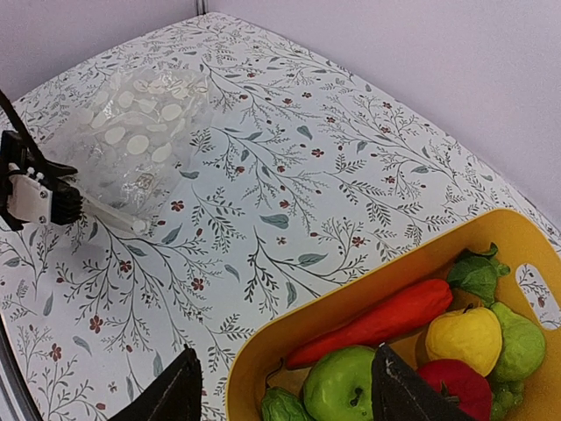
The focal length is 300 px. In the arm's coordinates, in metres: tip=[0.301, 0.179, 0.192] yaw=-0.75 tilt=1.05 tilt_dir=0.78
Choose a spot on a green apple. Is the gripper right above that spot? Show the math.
Green apple: at (337, 385)
Spot straight below the gripper: (272, 380)
Error right in the picture ~ 0.046 m
Error up in the picture ~ -0.008 m
Picture right, in the arm's axes = (cos(yaw), sin(yaw)) = (cos(-0.75), sin(-0.75)) = (0.732, -0.682)
Picture up, in the arm's axes = (-sin(yaw), cos(yaw)) = (0.682, 0.732)
Move = error right * picture right + error up * picture up = 0.046 * (0.732, -0.682) + (-0.008) * (0.682, 0.732) = (0.028, -0.037) m
Goal = tip + move = (0.301, 0.179) + (0.028, -0.037) = (0.329, 0.142) m
Distance to move = sqrt(0.028**2 + (-0.037)**2) = 0.046 m
Lined up (within 0.02 m)? 0.046 >= 0.02, so no
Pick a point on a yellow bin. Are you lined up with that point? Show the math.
Yellow bin: at (522, 245)
Spot straight below the gripper: (272, 380)
Error right in the picture ~ 0.248 m
Error up in the picture ~ 0.087 m
Picture right, in the arm's axes = (cos(yaw), sin(yaw)) = (cos(-0.75), sin(-0.75)) = (0.732, -0.682)
Picture up, in the arm's axes = (-sin(yaw), cos(yaw)) = (0.682, 0.732)
Move = error right * picture right + error up * picture up = 0.248 * (0.732, -0.682) + 0.087 * (0.682, 0.732) = (0.241, -0.105) m
Goal = tip + move = (0.301, 0.179) + (0.241, -0.105) = (0.542, 0.074) m
Distance to move = sqrt(0.241**2 + (-0.105)**2) = 0.263 m
Lined up (within 0.02 m)? 0.263 >= 0.02, so no
